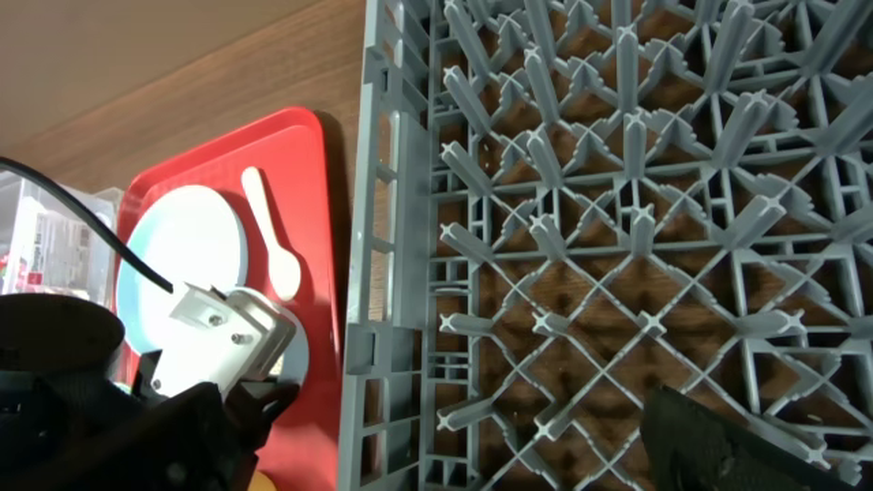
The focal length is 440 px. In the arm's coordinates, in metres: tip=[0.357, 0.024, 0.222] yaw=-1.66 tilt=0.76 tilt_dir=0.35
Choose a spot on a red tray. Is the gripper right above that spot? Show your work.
Red tray: at (277, 145)
Where the gripper would land: (558, 373)
Error right in the picture ~ -0.269 m
Error up in the picture ~ 0.219 m
Picture right, in the arm's axes = (cos(yaw), sin(yaw)) = (cos(-1.66), sin(-1.66)) = (-0.089, -0.996)
Picture up, in the arm's axes = (-sin(yaw), cos(yaw)) = (0.996, -0.089)
Move = error right * picture right + error up * picture up = -0.269 * (-0.089, -0.996) + 0.219 * (0.996, -0.089) = (0.242, 0.248) m
Goal = tip + move = (0.357, 0.024) + (0.242, 0.248) = (0.599, 0.272) m
Length of the move = sqrt(0.242**2 + 0.248**2) = 0.347 m
Lined up (within 0.02 m)? 0.347 >= 0.02, so no
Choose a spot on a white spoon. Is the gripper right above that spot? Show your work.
White spoon: at (283, 265)
Where the gripper would land: (558, 373)
Error right in the picture ~ -0.241 m
Error up in the picture ~ 0.090 m
Picture right, in the arm's axes = (cos(yaw), sin(yaw)) = (cos(-1.66), sin(-1.66)) = (-0.089, -0.996)
Picture up, in the arm's axes = (-sin(yaw), cos(yaw)) = (0.996, -0.089)
Move = error right * picture right + error up * picture up = -0.241 * (-0.089, -0.996) + 0.090 * (0.996, -0.089) = (0.111, 0.232) m
Goal = tip + move = (0.357, 0.024) + (0.111, 0.232) = (0.468, 0.256) m
Length of the move = sqrt(0.111**2 + 0.232**2) = 0.257 m
Lined up (within 0.02 m)? 0.257 >= 0.02, so no
